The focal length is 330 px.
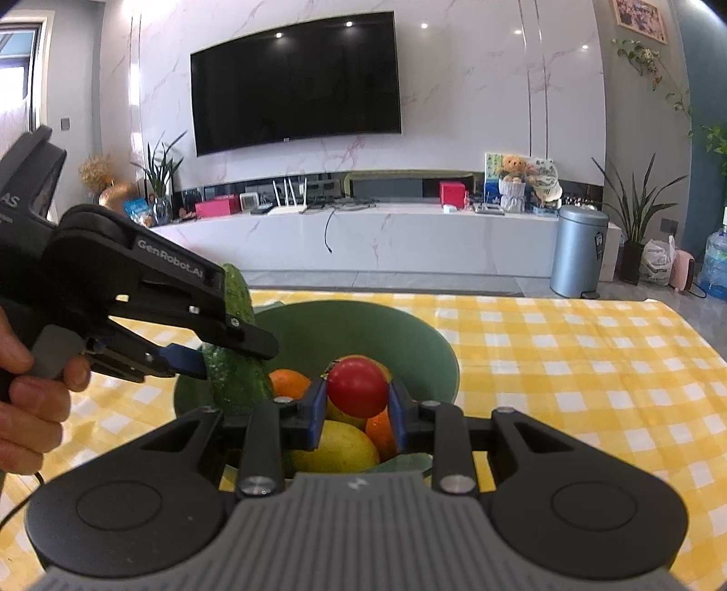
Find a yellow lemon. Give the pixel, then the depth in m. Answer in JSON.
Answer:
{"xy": [336, 448], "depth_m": 0.184}

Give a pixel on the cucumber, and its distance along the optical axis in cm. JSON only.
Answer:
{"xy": [236, 378], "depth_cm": 19.7}

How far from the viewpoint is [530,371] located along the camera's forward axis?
321mm

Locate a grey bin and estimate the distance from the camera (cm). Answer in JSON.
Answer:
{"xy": [577, 250], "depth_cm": 124.7}

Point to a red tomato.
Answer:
(358, 387)

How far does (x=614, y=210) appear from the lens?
4.928ft

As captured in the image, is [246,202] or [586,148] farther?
[246,202]

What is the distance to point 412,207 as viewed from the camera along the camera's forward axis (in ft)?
5.511

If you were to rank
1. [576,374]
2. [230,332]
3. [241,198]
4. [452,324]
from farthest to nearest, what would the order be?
[241,198], [452,324], [576,374], [230,332]

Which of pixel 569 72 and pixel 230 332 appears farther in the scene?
pixel 569 72

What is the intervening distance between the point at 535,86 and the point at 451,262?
109.9 cm

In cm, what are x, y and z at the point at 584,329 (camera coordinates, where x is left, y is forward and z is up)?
(-30.2, 38.4, -3.1)

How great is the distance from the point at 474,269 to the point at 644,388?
4.588 ft

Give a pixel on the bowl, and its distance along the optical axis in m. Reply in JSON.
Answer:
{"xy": [364, 328], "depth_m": 0.305}

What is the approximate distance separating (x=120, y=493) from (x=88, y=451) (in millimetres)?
301

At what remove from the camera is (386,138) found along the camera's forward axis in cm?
163.8

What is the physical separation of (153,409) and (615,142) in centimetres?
224.7

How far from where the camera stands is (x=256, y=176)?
184.7 centimetres

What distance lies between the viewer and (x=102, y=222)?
10.2cm

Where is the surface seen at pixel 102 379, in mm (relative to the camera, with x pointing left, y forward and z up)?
(322, 333, -92)

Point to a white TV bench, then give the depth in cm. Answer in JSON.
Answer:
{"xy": [364, 237], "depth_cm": 164.2}

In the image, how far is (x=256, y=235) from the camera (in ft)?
5.685

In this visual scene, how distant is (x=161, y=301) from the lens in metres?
0.138
